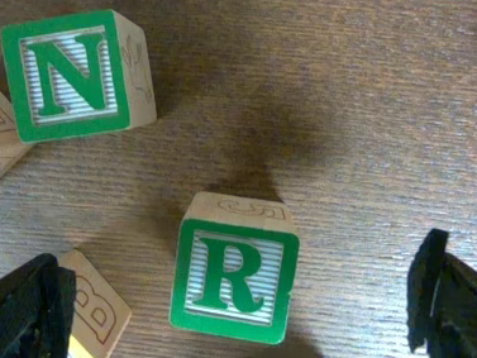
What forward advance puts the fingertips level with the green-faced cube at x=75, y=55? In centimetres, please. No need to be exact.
About 3cm.
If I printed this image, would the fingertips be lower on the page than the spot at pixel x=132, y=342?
No.
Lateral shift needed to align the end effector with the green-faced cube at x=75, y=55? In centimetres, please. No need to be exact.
4cm left.
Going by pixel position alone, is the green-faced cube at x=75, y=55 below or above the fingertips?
Above.
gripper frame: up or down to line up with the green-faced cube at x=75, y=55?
Up.
